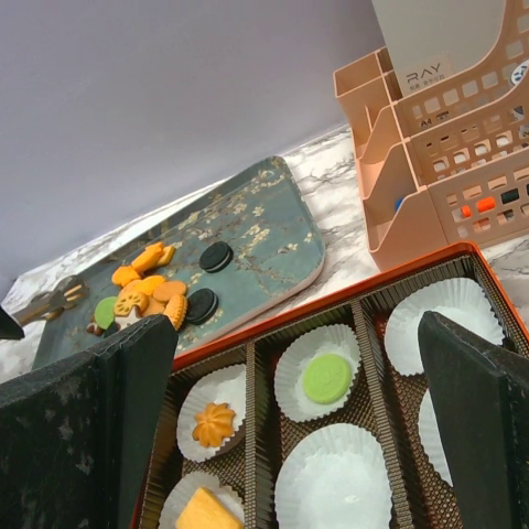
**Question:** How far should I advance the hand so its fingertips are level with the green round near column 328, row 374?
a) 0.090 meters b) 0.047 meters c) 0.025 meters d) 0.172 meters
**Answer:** a

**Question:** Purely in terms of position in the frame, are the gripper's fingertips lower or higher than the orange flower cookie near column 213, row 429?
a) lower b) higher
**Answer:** b

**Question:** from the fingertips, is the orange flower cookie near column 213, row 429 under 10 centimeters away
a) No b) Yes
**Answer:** a

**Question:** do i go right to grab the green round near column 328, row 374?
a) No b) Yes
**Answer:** b

